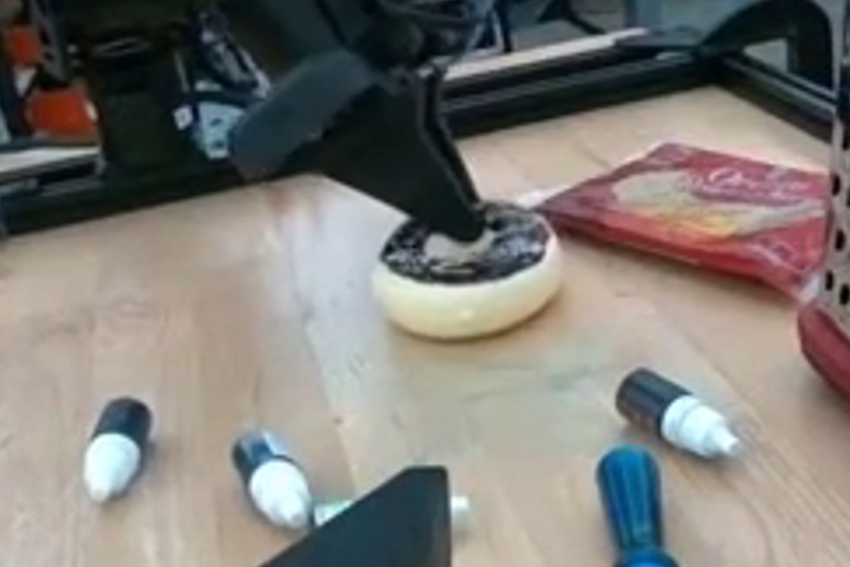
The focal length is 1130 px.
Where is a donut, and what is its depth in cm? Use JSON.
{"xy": [473, 285], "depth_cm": 46.9}
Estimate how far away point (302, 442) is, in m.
0.42
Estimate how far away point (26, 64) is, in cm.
247.8
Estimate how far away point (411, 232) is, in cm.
51.3
